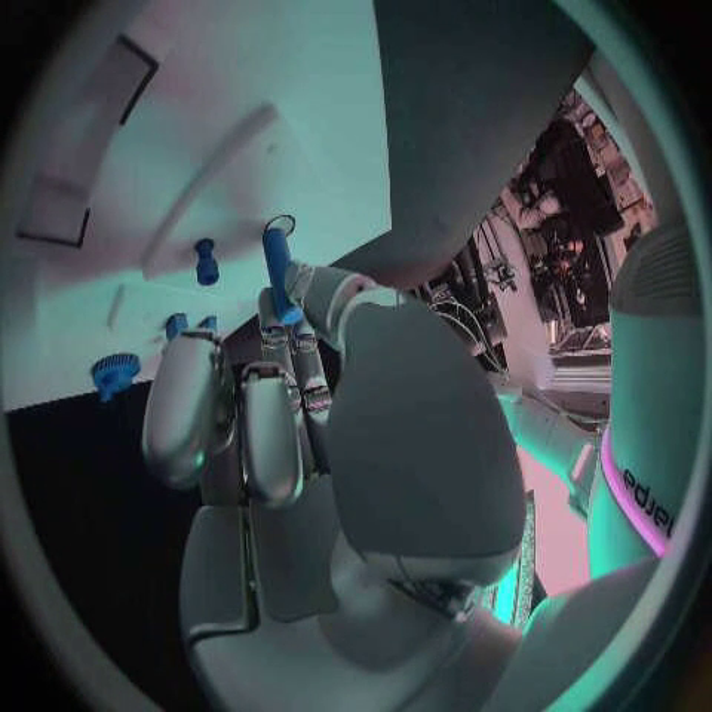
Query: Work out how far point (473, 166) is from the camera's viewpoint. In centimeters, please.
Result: 14.3 centimeters
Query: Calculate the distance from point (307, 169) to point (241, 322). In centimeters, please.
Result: 19.2 centimeters
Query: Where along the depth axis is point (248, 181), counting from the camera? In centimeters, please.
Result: 8.1 centimeters
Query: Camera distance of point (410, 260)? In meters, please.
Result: 0.337 meters
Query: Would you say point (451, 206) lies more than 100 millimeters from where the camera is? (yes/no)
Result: yes
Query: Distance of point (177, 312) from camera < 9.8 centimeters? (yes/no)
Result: no
